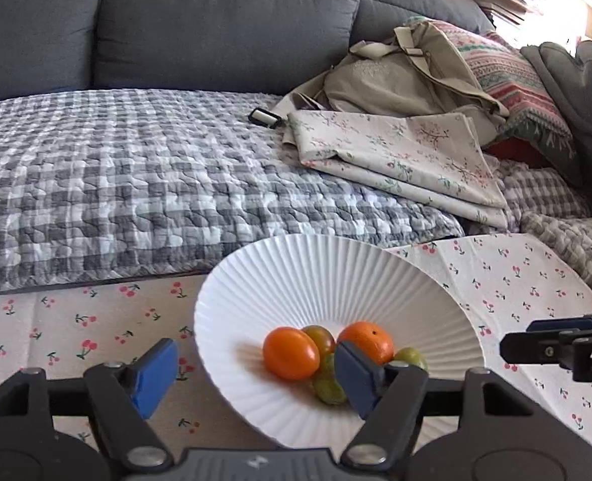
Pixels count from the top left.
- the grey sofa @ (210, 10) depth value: 26.4 inches.
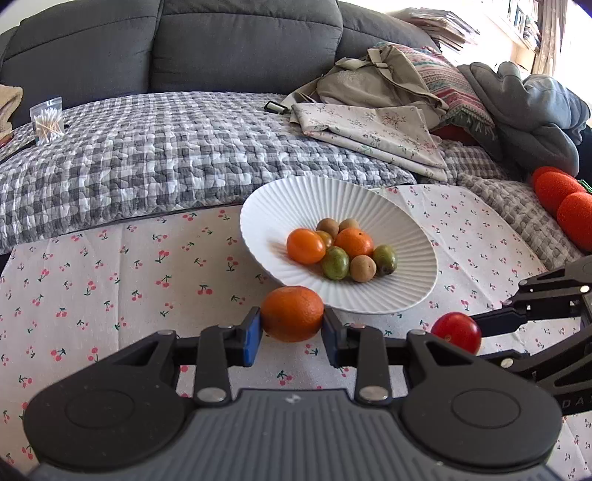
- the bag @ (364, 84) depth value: 25.2 inches.
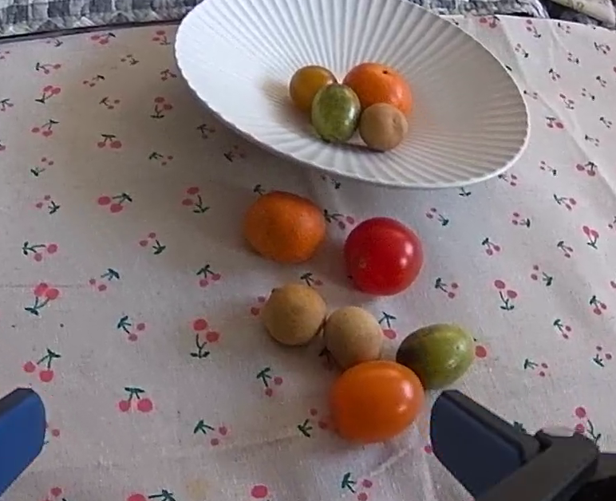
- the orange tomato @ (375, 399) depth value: 8.9 inches.
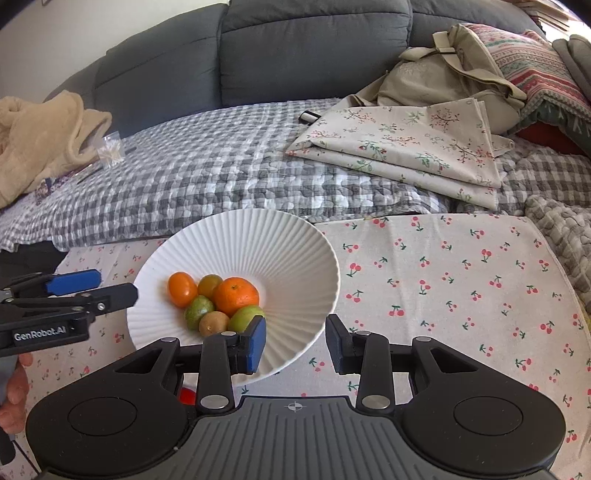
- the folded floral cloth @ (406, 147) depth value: 13.5 inches.
